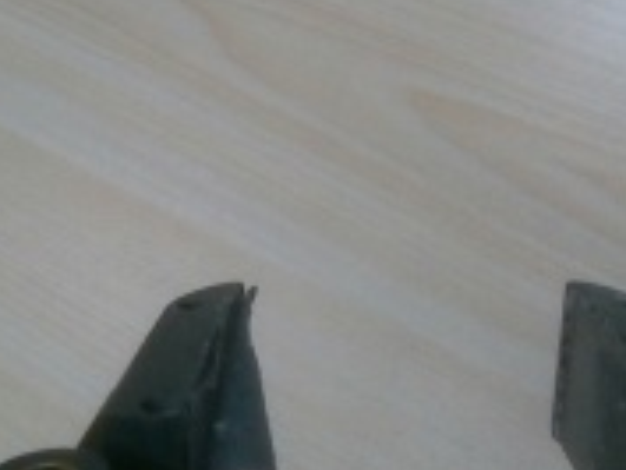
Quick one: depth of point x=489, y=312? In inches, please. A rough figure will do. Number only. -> 7
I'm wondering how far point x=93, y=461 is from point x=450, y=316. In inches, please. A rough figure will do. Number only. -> 5
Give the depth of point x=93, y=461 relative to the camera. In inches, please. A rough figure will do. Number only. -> 3
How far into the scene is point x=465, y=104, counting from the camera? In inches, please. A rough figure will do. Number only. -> 8
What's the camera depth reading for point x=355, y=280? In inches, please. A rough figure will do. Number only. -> 7
